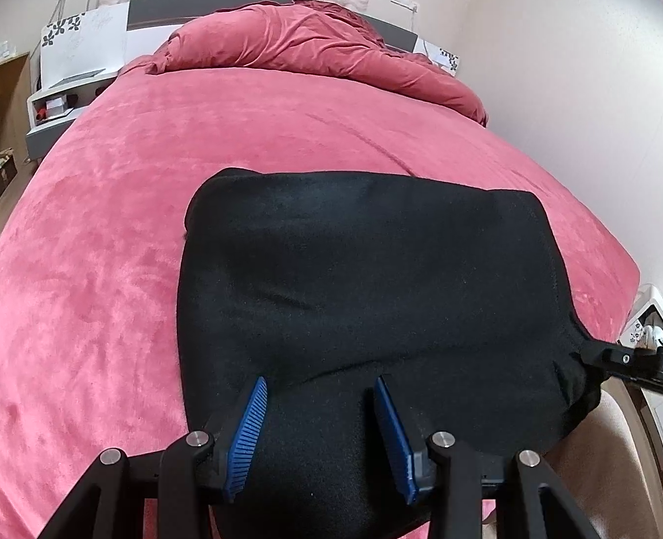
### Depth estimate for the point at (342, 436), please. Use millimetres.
approximately 106 millimetres

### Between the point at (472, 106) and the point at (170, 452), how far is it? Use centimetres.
approximately 180.1 centimetres

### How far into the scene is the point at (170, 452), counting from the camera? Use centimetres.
approximately 6.0 centimetres

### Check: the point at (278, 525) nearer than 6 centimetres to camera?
no

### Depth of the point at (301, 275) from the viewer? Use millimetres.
approximately 162 millimetres

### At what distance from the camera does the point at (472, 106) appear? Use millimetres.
approximately 1353 millimetres

